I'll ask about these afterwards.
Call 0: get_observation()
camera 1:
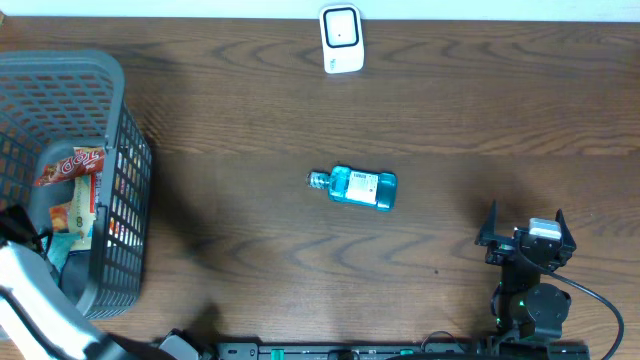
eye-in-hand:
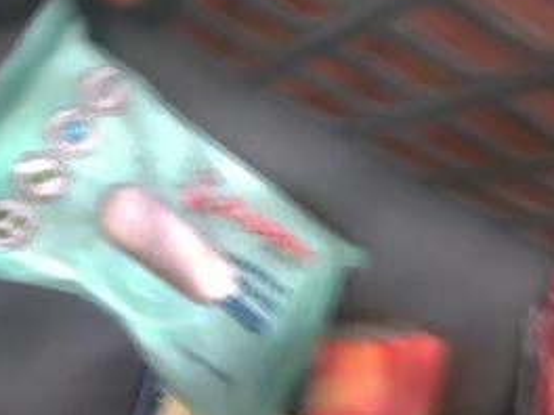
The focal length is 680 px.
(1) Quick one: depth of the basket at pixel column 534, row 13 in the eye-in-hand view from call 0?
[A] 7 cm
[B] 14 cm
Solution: B
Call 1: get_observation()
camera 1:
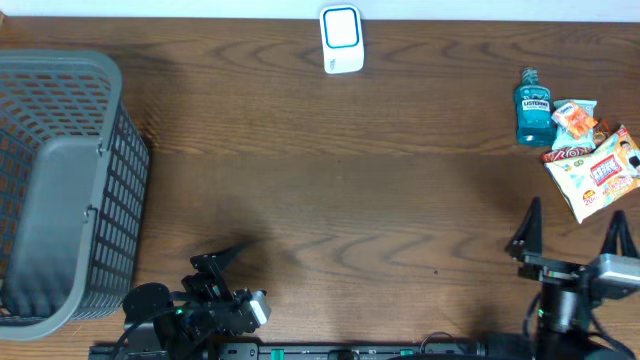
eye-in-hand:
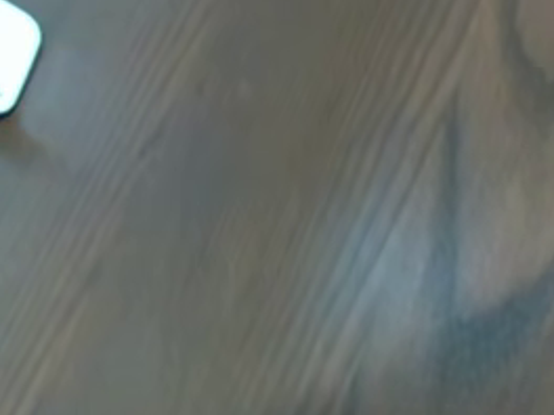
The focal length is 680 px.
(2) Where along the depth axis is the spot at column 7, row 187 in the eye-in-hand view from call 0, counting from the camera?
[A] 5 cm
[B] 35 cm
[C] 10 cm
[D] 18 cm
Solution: D
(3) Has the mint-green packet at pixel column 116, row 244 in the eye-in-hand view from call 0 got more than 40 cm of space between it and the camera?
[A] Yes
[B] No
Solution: B
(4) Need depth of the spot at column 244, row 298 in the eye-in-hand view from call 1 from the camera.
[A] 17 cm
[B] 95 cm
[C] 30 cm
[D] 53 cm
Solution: C
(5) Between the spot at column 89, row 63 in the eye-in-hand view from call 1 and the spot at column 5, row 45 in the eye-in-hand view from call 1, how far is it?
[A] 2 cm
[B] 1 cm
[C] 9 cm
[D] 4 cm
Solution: C
